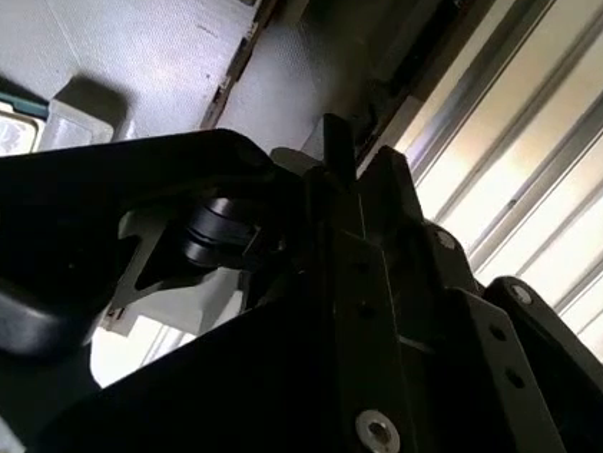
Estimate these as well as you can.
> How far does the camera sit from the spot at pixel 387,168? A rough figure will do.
About 0.14 metres.
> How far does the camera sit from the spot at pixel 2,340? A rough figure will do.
About 0.07 metres.
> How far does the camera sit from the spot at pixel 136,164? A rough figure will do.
About 0.10 metres.
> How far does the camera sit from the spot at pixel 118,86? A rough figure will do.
About 0.16 metres.
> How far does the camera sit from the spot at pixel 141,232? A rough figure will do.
About 0.10 metres.
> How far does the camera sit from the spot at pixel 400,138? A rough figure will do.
About 0.16 metres.
